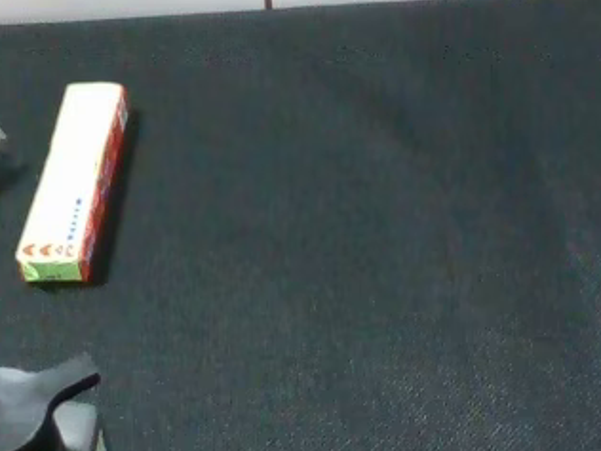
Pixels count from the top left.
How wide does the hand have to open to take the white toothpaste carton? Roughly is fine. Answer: 3cm.
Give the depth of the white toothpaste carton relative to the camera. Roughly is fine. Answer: 53cm.
